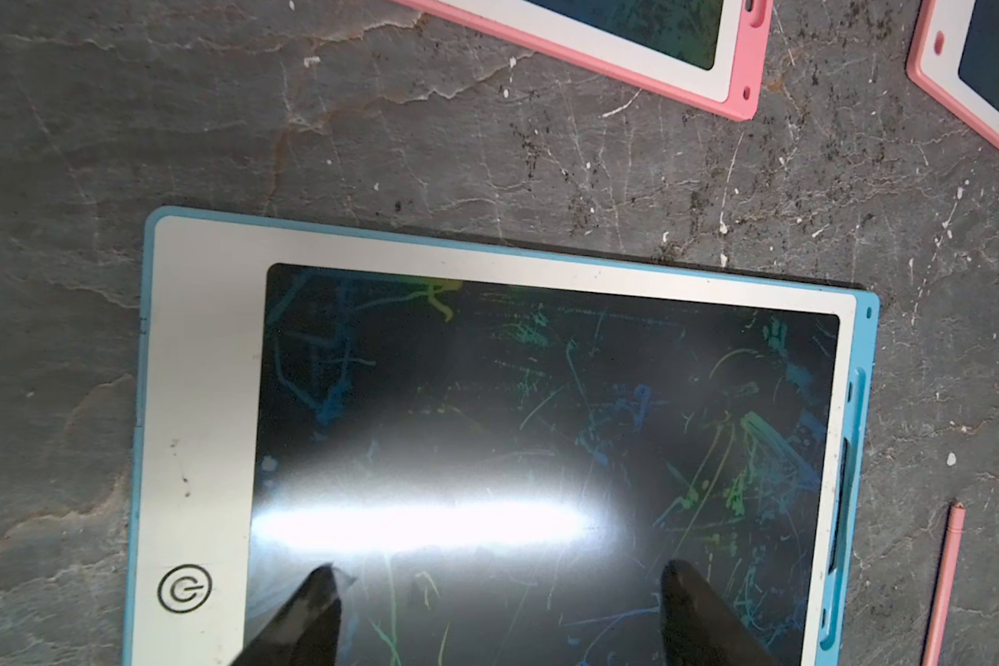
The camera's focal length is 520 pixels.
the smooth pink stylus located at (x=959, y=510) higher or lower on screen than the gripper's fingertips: higher
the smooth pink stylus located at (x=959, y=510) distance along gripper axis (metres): 0.13
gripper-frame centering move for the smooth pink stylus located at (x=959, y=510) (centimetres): right: 24 and down: 12
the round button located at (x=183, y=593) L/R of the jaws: left
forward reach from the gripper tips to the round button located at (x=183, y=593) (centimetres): 3
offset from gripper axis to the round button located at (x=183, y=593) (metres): left: 0.09 and down: 0.04
